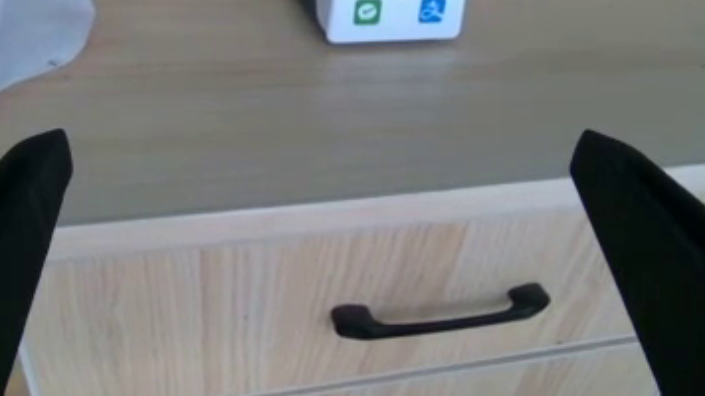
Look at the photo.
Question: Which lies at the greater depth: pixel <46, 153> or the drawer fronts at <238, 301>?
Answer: The drawer fronts at <238, 301>

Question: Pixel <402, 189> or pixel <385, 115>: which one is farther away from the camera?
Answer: Pixel <385, 115>

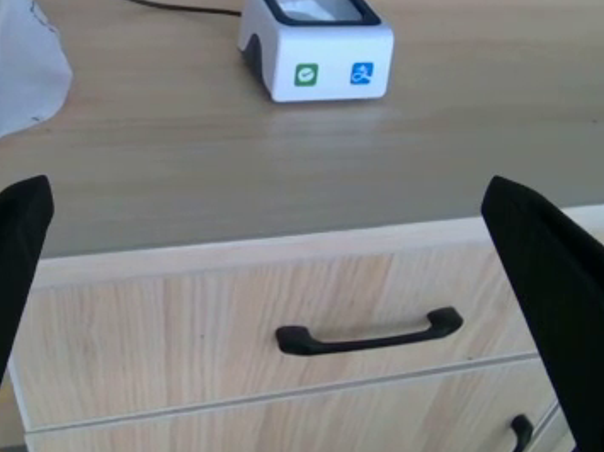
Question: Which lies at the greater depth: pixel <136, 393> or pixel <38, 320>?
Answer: Pixel <136, 393>

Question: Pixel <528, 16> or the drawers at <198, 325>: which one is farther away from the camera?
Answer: Pixel <528, 16>

